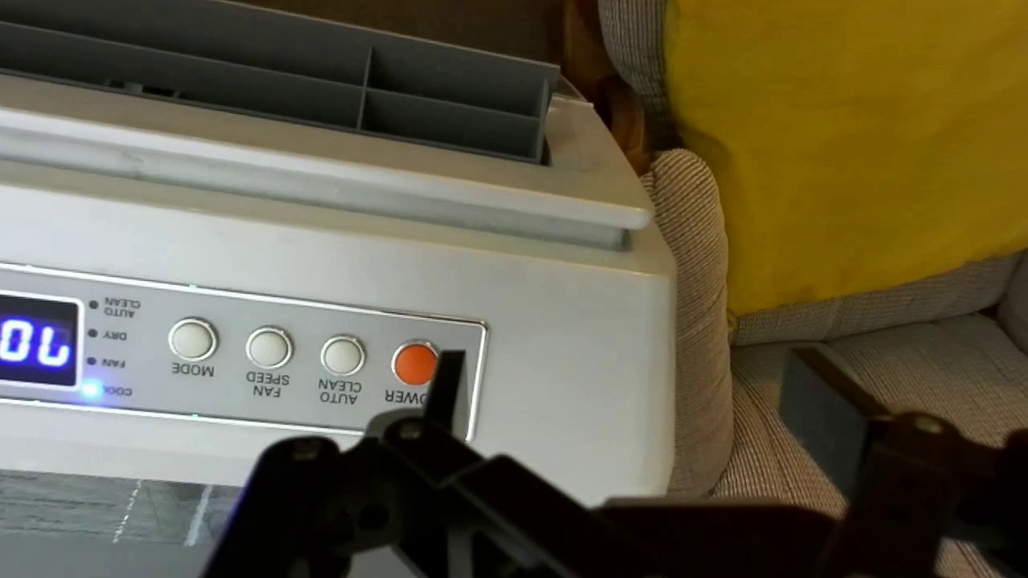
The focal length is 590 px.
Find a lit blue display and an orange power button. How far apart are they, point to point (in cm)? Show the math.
Lit blue display: pixel (36, 340), depth ≈ 20.2 cm
Orange power button: pixel (416, 364), depth ≈ 22.1 cm
Offset in the image plane ≈ 12.7 cm
Depth offset = 22.1 - 20.2 = 1.9 cm
Total distance = sqrt(offset in the image plane^2 + depth offset^2) = sqrt(12.7^2 + 1.9^2) = 12.8 cm
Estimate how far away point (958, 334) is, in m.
0.718
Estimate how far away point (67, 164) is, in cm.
20.7
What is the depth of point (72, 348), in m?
0.204
